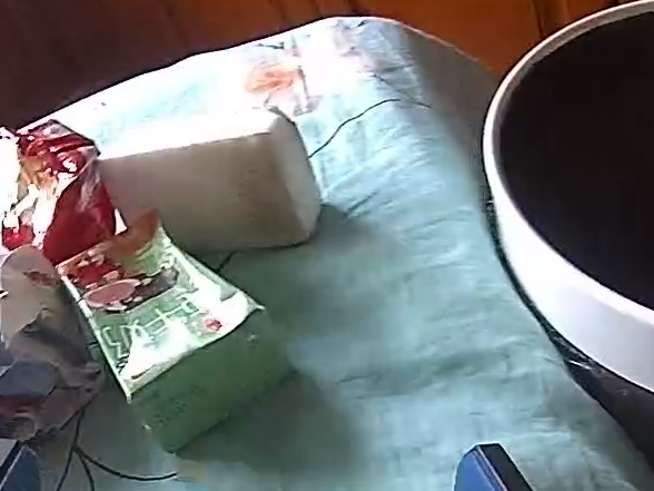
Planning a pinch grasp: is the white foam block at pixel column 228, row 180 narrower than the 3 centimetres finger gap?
No
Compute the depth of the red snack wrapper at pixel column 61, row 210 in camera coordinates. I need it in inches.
Roughly 10.2 inches
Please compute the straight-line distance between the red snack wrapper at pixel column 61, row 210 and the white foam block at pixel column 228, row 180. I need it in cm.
Roughly 6.7 centimetres
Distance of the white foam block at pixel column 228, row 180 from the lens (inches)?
Roughly 9.7 inches
